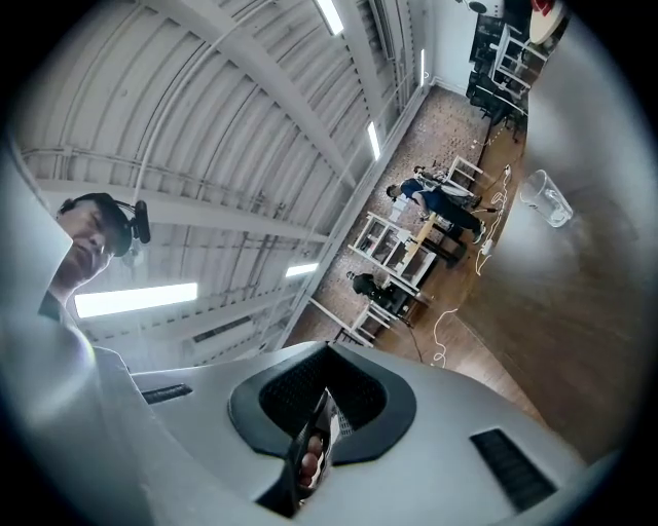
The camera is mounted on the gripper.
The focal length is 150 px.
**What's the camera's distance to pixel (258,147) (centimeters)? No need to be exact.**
Pixel (258,147) sits about 174 centimeters away.

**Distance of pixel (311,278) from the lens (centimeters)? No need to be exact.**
About 520 centimeters.

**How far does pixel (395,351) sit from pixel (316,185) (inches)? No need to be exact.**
Roughly 154 inches in a straight line.

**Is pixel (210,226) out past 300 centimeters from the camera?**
no

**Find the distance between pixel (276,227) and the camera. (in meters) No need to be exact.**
The camera is 2.56 meters from pixel (276,227).

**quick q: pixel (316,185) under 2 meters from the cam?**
no

